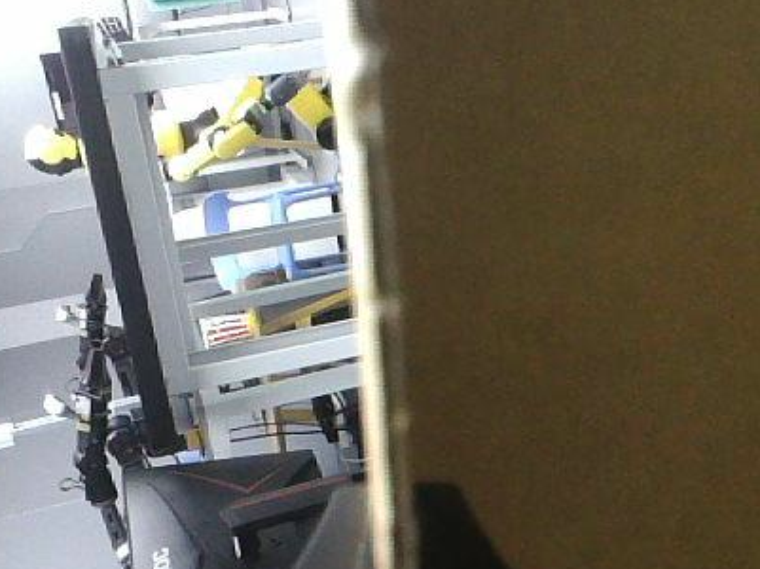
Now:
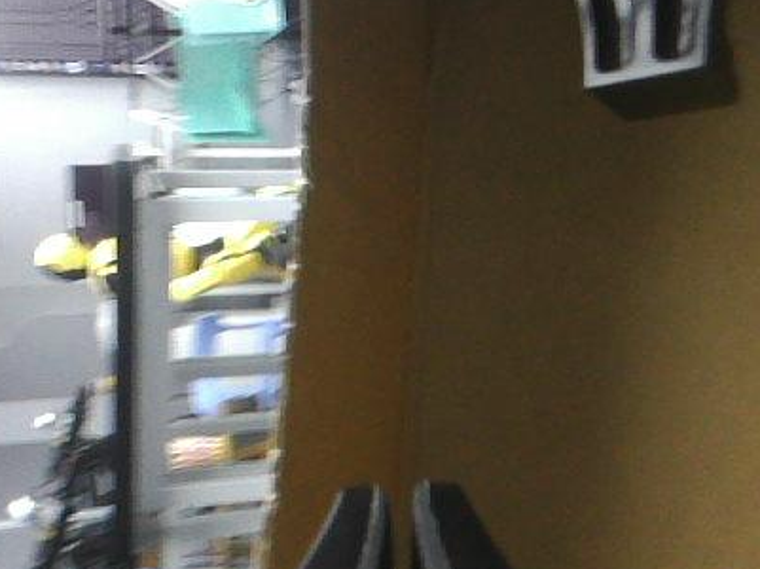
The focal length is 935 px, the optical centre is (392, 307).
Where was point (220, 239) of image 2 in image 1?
[209, 112]
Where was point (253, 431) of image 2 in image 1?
[280, 303]
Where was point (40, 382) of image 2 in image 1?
[64, 278]
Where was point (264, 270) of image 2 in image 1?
[262, 139]
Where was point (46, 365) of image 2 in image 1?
[60, 260]
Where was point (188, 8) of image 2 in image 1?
out of view
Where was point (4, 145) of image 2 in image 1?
out of view
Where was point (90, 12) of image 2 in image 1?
out of view
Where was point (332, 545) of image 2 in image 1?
on the gripper
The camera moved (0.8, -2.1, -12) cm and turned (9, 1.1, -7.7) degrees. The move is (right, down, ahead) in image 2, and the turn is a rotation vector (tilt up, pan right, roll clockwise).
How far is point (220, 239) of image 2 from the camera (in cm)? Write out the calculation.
Match in image 1: (209, 112)
Lens distortion: small
Corrected for the turn = (209, 112) rotated by (-9, -1.1, 7.7) degrees = (212, 237)
Parallax in x = 212 - 220 = -8 px, too small to triangulate
Depth by eye ≈ 369.0 cm
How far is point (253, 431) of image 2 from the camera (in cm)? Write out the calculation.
Match in image 1: (280, 303)
Lens distortion: small
Corrected for the turn = (280, 303) rotated by (-9, -1.1, 7.7) degrees = (252, 434)
Parallax in y = 434 - 431 = 3 px, too small to triangulate
Depth by eye ≈ 348.3 cm
